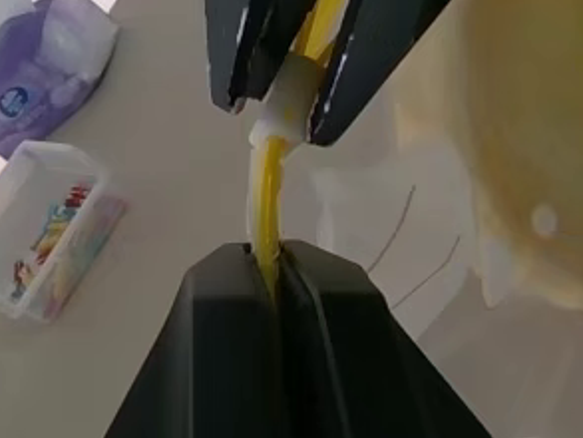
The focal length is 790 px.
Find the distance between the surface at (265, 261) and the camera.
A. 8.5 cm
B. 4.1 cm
A. 8.5 cm
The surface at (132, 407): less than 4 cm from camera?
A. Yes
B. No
B. No
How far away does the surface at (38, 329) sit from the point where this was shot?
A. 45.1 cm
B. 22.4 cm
A. 45.1 cm
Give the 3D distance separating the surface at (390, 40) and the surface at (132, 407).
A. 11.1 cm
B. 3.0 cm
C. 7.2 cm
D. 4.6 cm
D. 4.6 cm
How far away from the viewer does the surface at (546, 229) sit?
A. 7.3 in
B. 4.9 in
A. 7.3 in
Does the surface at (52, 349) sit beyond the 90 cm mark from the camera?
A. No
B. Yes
A. No
